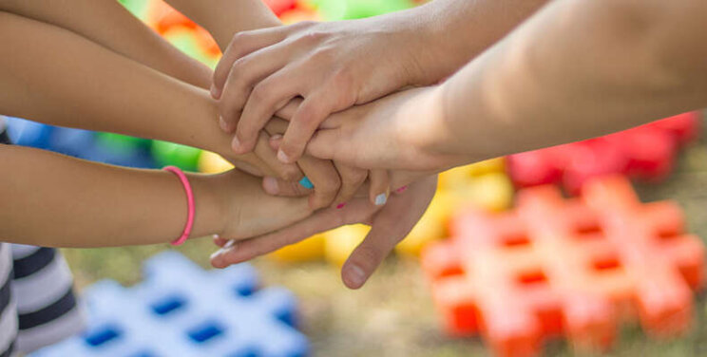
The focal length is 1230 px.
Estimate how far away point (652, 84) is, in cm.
75.0
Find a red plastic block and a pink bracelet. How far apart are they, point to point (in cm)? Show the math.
Red plastic block: at (608, 156), depth ≈ 133.7 cm
Pink bracelet: at (188, 204), depth ≈ 95.2 cm
Gap across the image ≈ 40.7 cm
Depth gap = 133.7 - 95.2 = 38.5 cm
Straight-line distance = √(gap across the image² + depth gap²) = √(40.7² + 38.5²) = 56.0 cm
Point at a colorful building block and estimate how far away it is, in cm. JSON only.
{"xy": [431, 223], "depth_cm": 129.5}
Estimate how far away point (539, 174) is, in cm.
133.7
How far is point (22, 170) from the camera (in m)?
0.876
